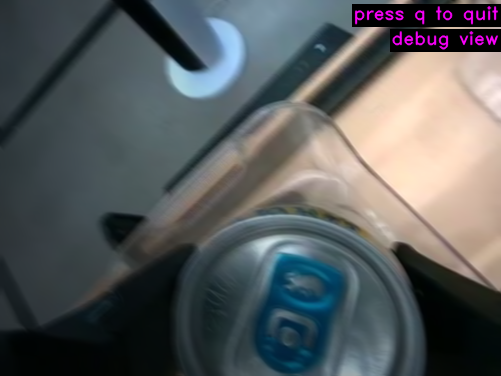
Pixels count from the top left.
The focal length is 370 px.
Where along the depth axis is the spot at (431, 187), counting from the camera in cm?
In this image, the depth of the spot at (431, 187) is roughly 27.4 centimetres.

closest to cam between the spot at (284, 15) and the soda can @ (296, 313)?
Between the spot at (284, 15) and the soda can @ (296, 313), the lens is nearest to the soda can @ (296, 313).

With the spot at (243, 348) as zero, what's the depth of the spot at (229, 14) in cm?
The additional distance from the camera to the spot at (229, 14), beyond the spot at (243, 348), is 120.6 centimetres.

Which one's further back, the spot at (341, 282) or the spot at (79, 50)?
Measured from the camera, the farther of the spot at (341, 282) and the spot at (79, 50) is the spot at (79, 50).

